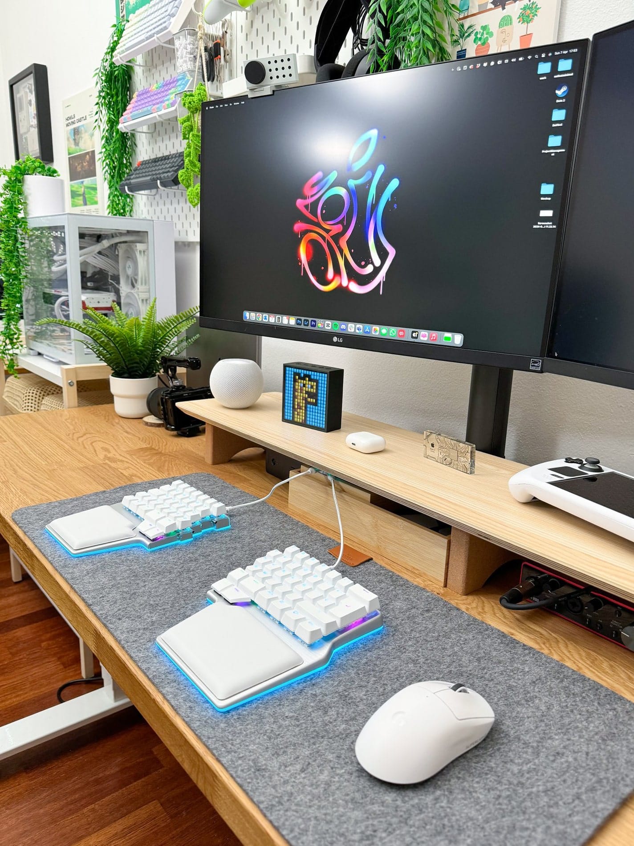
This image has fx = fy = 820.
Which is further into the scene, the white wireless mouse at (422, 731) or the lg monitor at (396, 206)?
lg monitor
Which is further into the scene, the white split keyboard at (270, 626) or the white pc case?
white pc case
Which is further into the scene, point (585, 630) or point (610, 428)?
point (610, 428)
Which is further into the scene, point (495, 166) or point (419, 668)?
point (495, 166)
